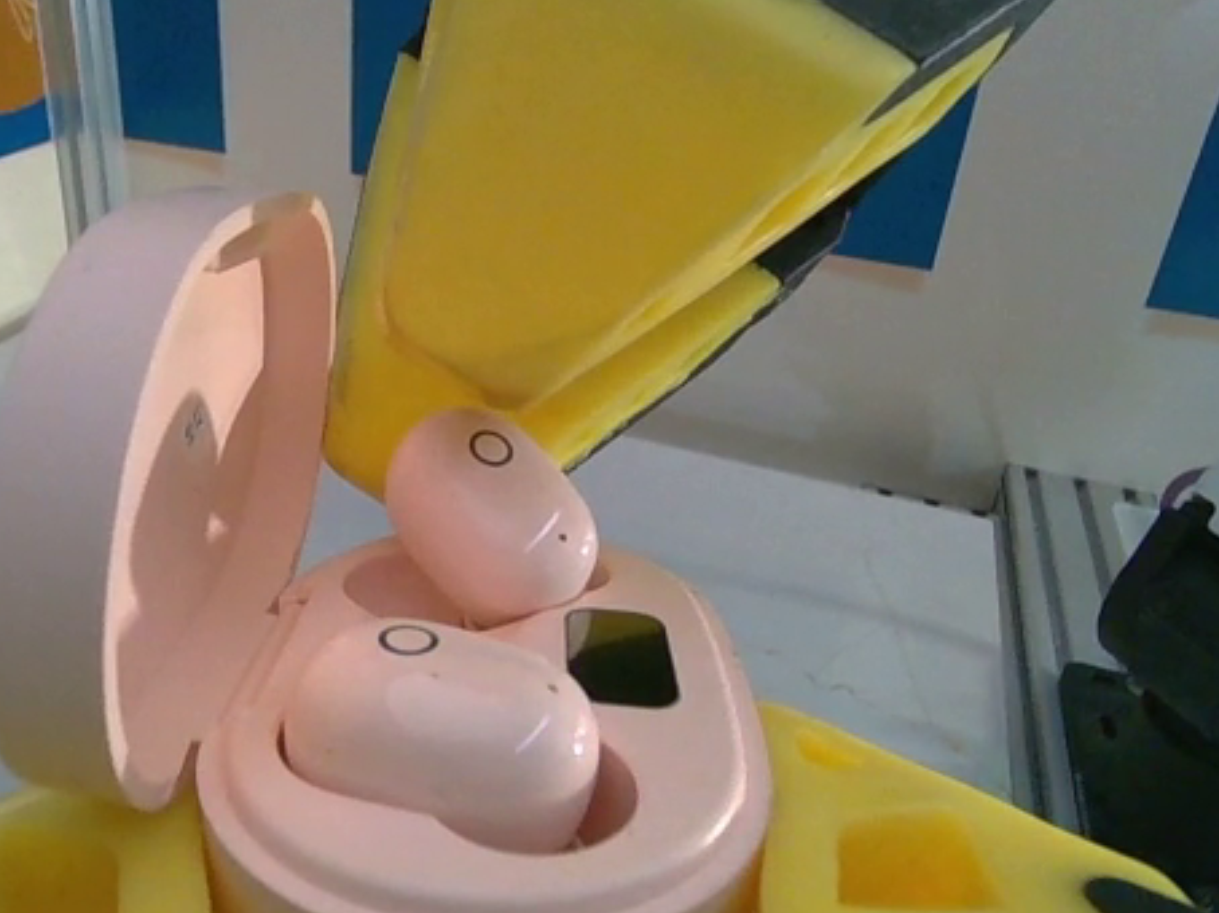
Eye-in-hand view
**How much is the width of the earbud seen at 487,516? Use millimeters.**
20

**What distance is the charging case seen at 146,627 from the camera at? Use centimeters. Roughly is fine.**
7

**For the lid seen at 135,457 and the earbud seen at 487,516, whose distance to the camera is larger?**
earbud

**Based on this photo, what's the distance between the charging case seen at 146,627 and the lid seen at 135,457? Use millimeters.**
20

